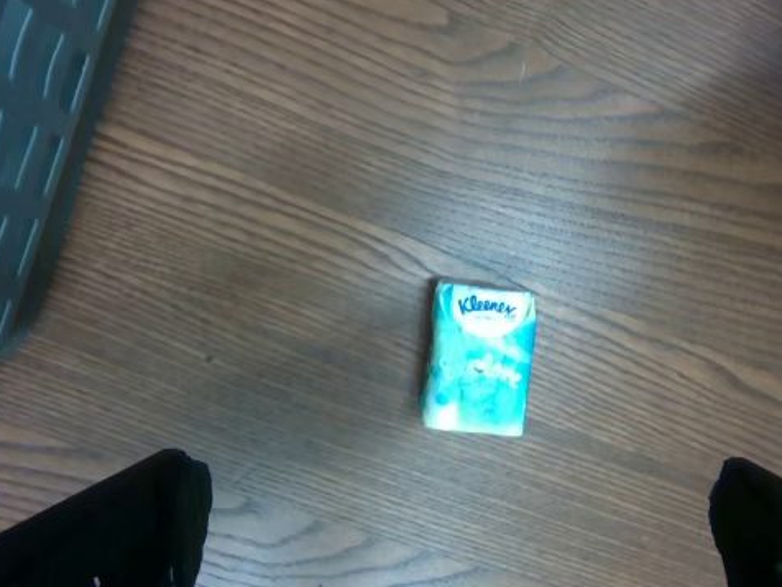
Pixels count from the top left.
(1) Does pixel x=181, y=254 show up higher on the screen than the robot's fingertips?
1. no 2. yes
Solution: 2
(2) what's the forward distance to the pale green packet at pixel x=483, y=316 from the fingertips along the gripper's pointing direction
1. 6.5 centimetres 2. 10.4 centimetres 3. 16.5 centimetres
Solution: 3
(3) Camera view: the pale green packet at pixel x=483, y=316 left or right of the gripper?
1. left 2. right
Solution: 2
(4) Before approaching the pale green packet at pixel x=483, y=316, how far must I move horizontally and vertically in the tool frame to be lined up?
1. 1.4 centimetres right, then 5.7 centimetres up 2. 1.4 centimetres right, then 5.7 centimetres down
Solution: 2
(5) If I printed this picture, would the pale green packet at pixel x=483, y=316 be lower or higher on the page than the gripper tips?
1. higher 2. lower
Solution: 1
